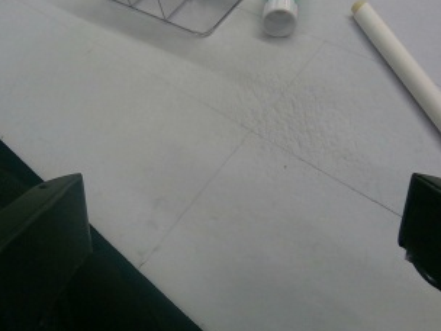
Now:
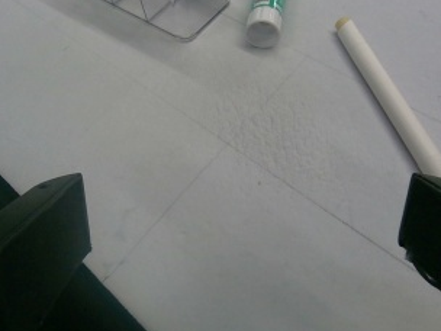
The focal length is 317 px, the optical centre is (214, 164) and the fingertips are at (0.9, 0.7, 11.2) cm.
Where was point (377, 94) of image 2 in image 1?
[399, 72]
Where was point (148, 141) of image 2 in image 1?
[174, 133]
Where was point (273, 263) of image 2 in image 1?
[303, 243]
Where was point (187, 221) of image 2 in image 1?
[217, 206]
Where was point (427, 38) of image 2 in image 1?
out of view
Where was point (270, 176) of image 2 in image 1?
[295, 159]
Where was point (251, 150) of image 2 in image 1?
[275, 135]
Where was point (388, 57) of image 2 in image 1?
[407, 36]
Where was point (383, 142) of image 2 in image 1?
[408, 120]
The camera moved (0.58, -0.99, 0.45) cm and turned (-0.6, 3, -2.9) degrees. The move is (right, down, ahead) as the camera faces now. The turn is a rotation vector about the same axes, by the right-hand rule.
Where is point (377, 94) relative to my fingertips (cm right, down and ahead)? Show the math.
In image 1: (399, 72)
Lens distortion: small
Corrected for the turn = (399, 72) rotated by (0.6, -3, 2.9) degrees = (382, 80)
Parallax in y = 80 − 94 = -14 px
Pixels from centre = 80 − 164 = -84 px
Depth = (focal length × move down − pixels from centre × move ahead) / parallax = (317 × (-0.99) − (-84) × 0.45) / (-14) = (-313.83 − (-37.8)) / (-14) = -276.03 / (-14) = 19.7 cm
Right of the camera ≈ 10.3 cm
Down from the camera ≈ -4.5 cm
From the fingertips = (right, down, depth) − fingertips = (10.3, -4.5, 19.7) − (0.9, 0.7, 11.2) = (9.4, -5.2, 8.5) cm
If I closed now, would that point be between the fingertips? no
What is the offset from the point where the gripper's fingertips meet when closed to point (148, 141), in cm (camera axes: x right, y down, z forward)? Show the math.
In image 1: (174, 133)
Lens distortion: small
Corrected for the turn = (174, 133) rotated by (0.6, -3, 2.9) degrees = (159, 127)
Parallax in y = 127 − 141 = -14 px
Pixels from centre = 127 − 164 = -37 px
Depth = (focal length × move down − pixels from centre × move ahead) / parallax = (317 × (-0.99) − (-37) × 0.45) / (-14) = (-313.83 − (-16.65)) / (-14) = -297.18 / (-14) = 21.2 cm
Right of the camera = (x − centre x) × depth / focal length = (148 − 214) × 21.2 / 317 = -4.4 cm
Down from the camera = (y − centre y) × depth / focal length = (141 − 164) × 21.2 / 317 = -1.5 cm
From the fingertips = (right, down, depth) − fingertips = (-4.4, -1.5, 21.2) − (0.9, 0.7, 11.2) = (-5.3, -2.2, 10.0) cm
If I closed now, would that point be between the fingertips? no
